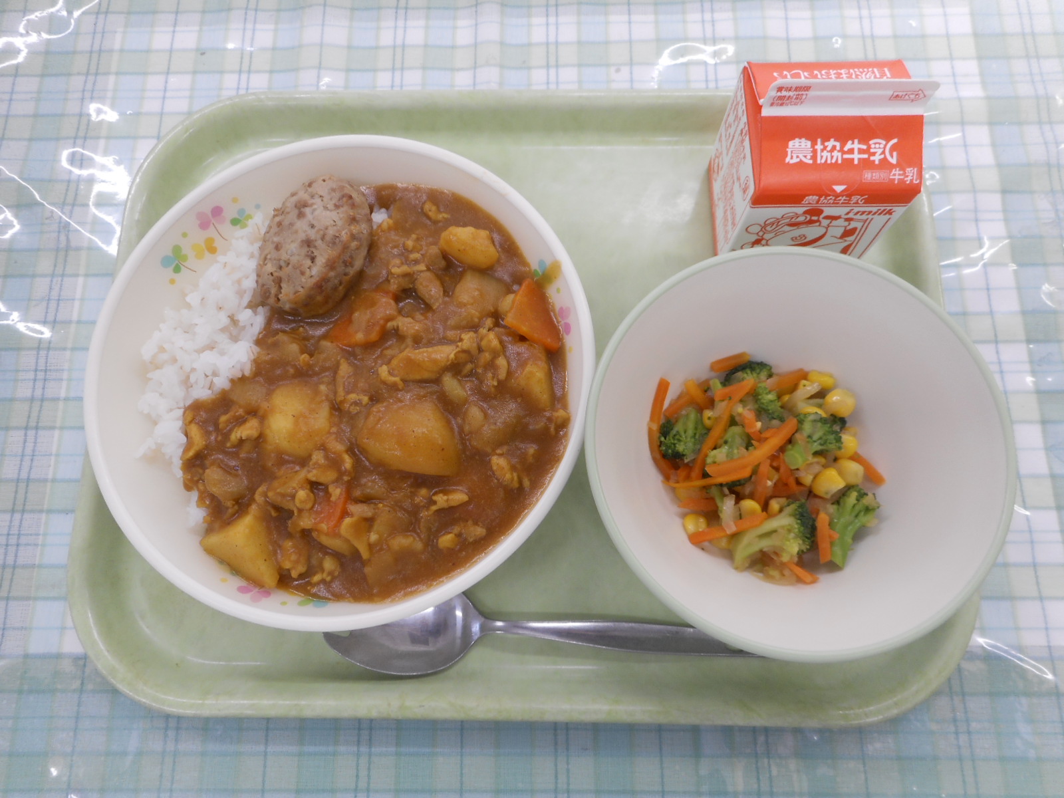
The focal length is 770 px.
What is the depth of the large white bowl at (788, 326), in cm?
28.5
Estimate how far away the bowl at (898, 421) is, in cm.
28.5
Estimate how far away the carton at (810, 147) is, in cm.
29.7
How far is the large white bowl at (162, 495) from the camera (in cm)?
30.0
